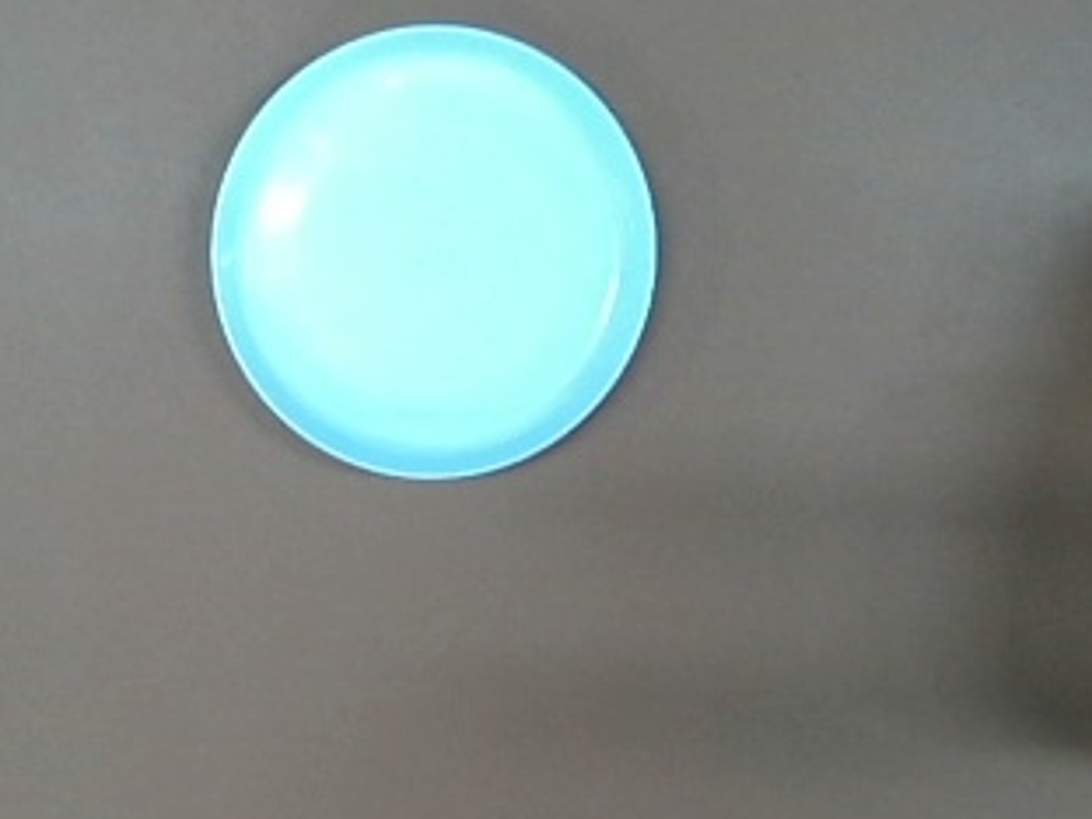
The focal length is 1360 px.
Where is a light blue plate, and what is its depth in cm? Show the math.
Location: (435, 222)
Endpoints: (435, 26), (435, 477)
Size in the image = 477 - 26 = 451 px
Physical size ≈ 18.6 cm
Distance from the camera = focal length × physical size / size in the image = 1360 × 18.6 / 451 = 56.1 cm
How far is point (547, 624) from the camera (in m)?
0.615
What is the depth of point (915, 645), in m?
0.616
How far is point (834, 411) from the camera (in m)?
0.597
